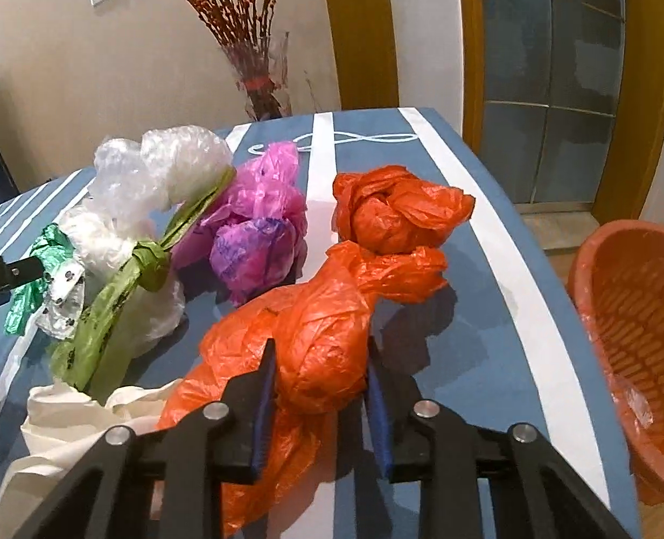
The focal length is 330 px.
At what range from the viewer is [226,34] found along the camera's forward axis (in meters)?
0.453

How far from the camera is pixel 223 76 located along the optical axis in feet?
2.562

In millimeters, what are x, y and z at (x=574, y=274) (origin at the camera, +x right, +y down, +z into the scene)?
(185, 4, 203)

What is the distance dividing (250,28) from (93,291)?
0.523 metres

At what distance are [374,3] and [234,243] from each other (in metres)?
0.817

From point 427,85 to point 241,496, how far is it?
0.975m

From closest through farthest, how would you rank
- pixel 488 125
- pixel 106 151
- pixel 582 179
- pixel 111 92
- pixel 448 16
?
pixel 106 151 < pixel 448 16 < pixel 111 92 < pixel 488 125 < pixel 582 179

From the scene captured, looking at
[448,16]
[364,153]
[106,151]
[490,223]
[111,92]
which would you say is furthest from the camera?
[111,92]

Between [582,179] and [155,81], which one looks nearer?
[155,81]

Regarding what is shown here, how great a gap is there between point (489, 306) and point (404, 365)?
0.066 meters

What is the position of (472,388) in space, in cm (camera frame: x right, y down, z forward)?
(7.0, 5.9, 14.7)

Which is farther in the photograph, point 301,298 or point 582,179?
point 582,179

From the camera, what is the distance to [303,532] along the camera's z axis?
0.106 meters

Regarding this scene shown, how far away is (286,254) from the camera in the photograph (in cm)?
18.9

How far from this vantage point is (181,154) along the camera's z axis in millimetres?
191

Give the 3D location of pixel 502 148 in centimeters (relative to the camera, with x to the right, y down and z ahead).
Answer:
(73.6, -51.9, 122.1)

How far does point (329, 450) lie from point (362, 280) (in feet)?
0.261

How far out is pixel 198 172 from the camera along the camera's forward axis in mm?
200

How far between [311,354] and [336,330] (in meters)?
0.011

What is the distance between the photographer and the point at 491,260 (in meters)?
0.209

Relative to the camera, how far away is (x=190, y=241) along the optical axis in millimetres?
201

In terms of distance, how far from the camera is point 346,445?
135mm

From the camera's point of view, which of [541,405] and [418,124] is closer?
[541,405]
